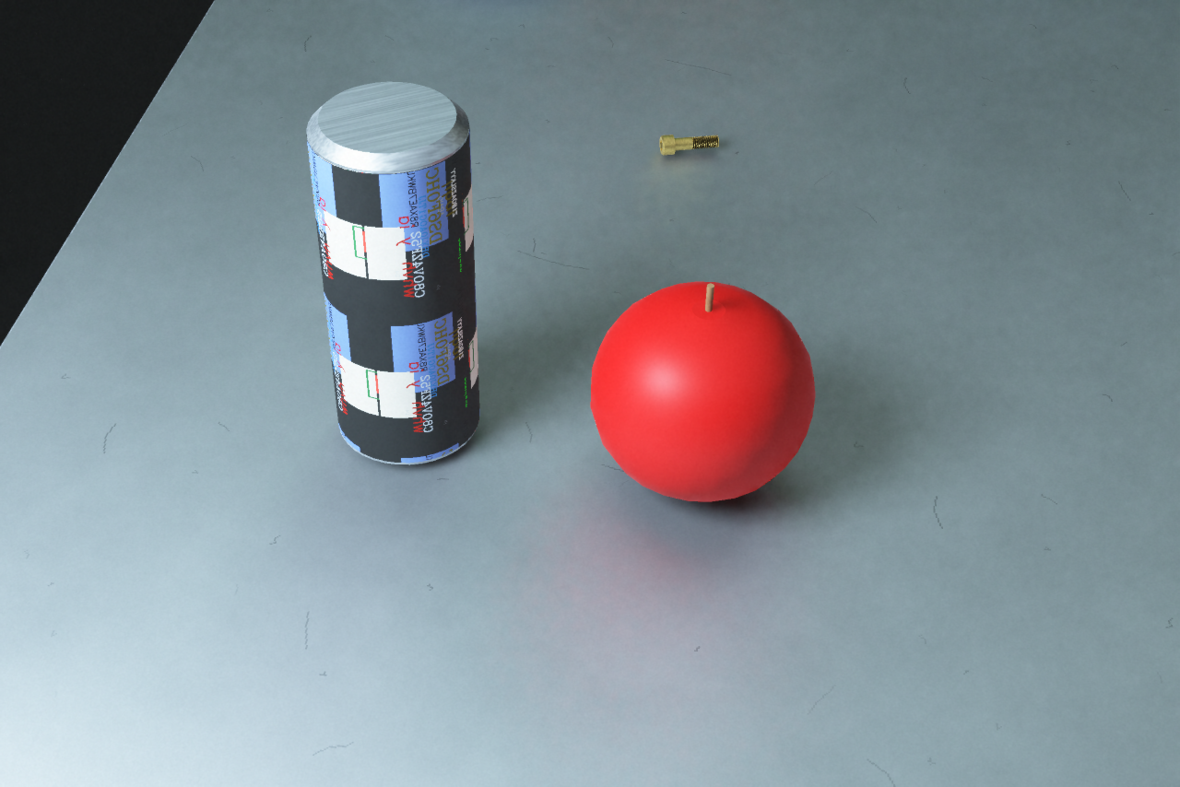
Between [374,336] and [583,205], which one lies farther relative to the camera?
[583,205]

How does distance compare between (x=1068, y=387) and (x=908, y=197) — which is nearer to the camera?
(x=1068, y=387)

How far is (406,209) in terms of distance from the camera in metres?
0.524

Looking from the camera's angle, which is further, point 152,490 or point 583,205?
point 583,205

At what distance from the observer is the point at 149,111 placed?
789mm

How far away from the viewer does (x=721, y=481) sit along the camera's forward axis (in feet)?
1.820

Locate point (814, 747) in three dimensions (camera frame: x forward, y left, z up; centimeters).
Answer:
(50.7, -7.0, -11.0)

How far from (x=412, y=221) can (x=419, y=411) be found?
8.1cm

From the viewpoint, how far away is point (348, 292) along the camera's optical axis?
550 millimetres

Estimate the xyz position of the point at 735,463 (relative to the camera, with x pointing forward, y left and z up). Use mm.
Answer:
(550, -49, -24)

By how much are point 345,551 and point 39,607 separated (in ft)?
0.337

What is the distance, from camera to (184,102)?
2.608 feet

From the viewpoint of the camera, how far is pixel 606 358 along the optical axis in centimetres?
56.4

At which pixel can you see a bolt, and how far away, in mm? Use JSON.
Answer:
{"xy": [686, 143], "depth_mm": 763}

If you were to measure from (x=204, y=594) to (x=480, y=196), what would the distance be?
0.256 meters

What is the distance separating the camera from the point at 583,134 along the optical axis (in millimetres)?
779

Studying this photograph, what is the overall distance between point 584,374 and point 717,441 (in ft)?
0.364

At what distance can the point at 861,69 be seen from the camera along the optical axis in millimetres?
831
